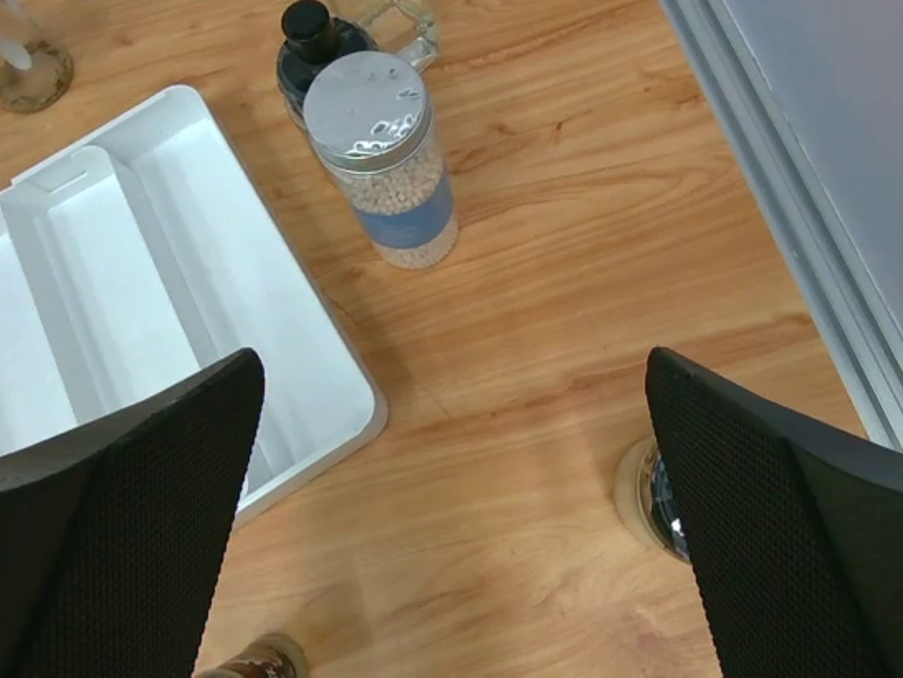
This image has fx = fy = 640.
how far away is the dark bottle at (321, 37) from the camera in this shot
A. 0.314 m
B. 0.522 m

A

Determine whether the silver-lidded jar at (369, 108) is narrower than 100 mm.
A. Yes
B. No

A

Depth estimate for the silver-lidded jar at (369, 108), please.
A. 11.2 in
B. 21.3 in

A

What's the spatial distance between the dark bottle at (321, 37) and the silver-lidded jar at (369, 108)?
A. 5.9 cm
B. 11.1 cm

A

